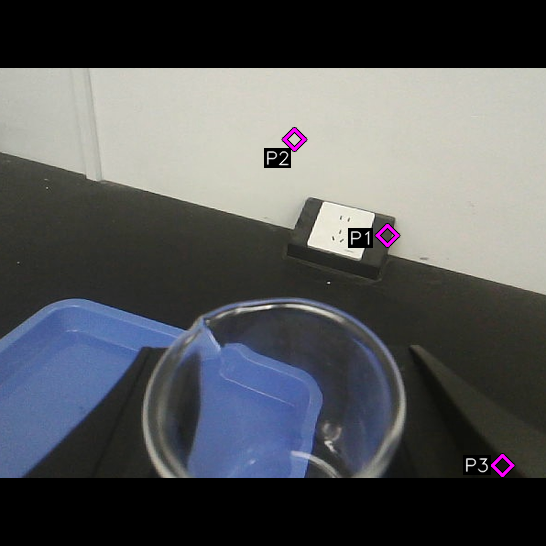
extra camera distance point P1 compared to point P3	62.2 cm.
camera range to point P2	70.7 cm.
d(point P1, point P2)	20.9 cm.
